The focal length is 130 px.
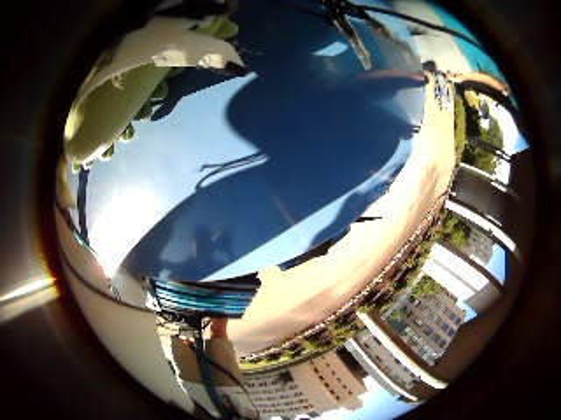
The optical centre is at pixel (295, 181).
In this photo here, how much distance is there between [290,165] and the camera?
0.133 m

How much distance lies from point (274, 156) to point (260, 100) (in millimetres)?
54

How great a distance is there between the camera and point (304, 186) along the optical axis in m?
0.149

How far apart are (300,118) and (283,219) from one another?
0.368 ft

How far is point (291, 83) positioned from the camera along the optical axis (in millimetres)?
102

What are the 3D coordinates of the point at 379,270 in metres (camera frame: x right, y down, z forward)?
(2.488, 2.213, 3.071)

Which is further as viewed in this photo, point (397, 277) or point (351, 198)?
point (397, 277)

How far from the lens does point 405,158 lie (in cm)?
23.2

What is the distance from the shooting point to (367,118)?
151mm

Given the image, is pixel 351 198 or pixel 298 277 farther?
pixel 298 277

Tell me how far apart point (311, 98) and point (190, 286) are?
1.156ft

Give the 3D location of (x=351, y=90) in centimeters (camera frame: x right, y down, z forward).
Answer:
(7.1, -12.8, 12.7)

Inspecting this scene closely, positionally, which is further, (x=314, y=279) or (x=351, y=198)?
(x=314, y=279)

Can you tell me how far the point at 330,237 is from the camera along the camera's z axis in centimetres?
20.5

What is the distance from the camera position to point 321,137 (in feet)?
0.445

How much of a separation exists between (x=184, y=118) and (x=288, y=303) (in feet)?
7.888

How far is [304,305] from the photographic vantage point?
6.344ft

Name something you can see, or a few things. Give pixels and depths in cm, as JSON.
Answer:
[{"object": "pale tabletop", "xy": [298, 123], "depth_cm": 12.0}, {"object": "teal strip", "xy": [202, 291], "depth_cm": 18.9}]
